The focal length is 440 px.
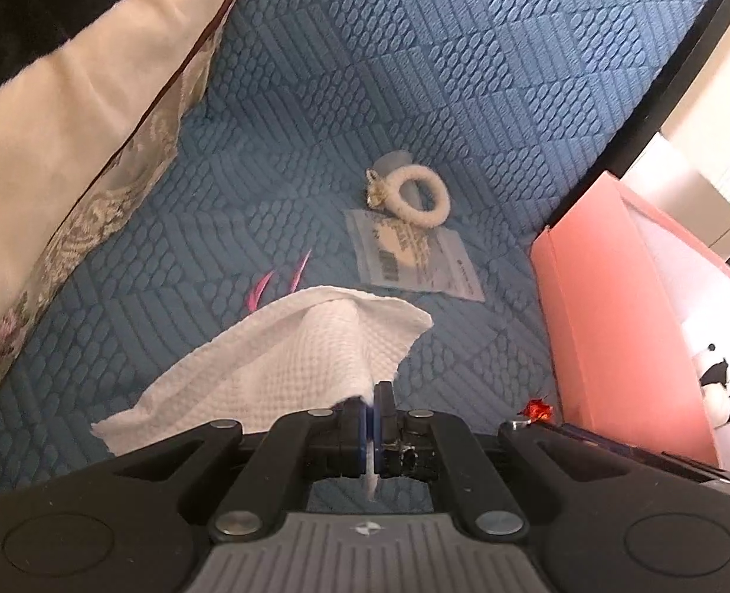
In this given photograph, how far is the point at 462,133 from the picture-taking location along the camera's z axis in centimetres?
38.9

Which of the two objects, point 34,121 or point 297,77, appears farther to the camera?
point 297,77

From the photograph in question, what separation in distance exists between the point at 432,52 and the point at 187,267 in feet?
0.86

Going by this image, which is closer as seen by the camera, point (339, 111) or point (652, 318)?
point (652, 318)

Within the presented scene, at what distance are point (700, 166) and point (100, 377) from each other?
569mm

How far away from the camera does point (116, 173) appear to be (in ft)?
0.82

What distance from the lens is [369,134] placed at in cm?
39.8

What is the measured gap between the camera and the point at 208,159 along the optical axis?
0.34 m

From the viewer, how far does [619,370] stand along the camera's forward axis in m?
0.29

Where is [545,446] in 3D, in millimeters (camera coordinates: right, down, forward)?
(38, 32, 85)

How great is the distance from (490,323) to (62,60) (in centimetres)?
36.1

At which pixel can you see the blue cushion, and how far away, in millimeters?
[430, 95], 365 millimeters

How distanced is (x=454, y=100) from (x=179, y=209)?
0.828 ft

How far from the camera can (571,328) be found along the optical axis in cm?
35.8

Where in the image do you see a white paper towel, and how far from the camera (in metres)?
(288, 355), 0.153 metres

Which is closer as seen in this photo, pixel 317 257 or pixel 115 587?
pixel 115 587

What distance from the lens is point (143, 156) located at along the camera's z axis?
272 mm

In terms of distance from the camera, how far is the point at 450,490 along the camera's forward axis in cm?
7.0

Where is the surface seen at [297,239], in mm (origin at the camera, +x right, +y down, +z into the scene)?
(-52, -44, 337)
